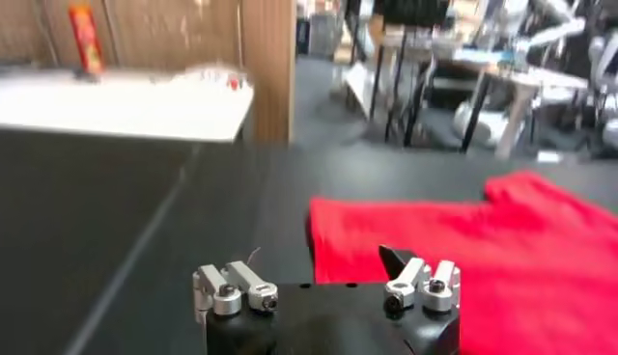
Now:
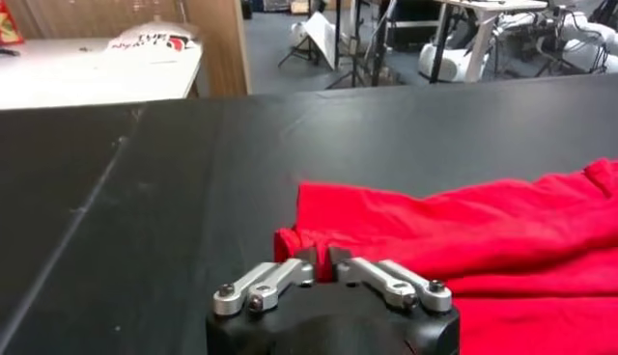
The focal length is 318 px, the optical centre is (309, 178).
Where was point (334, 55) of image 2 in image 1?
[370, 105]
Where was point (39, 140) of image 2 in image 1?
[109, 161]
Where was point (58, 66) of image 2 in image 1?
[129, 93]
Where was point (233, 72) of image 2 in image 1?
[277, 115]
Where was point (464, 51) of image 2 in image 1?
[500, 116]
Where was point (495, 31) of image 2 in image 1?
[533, 104]
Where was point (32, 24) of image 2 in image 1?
[111, 51]
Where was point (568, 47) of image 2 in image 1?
[609, 128]
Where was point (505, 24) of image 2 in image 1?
[544, 96]
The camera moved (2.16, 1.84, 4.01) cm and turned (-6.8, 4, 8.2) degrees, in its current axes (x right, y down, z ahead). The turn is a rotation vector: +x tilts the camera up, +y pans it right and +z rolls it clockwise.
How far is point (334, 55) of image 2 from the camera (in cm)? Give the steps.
Same point in image 1: (370, 105)
Lens distortion: small
Corrected for the turn = (370, 105) rotated by (6.8, -4, -8.2) degrees = (335, 58)
Parallax in y = 58 − 55 = 3 px, too small to triangulate
Depth by eye ≈ 318.1 cm
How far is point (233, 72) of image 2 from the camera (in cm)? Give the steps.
Same point in image 1: (277, 115)
Lens distortion: small
Corrected for the turn = (277, 115) rotated by (6.8, -4, -8.2) degrees = (241, 81)
Parallax in y = 81 − 72 = 9 px, too small to triangulate
Depth by eye ≈ 104.6 cm
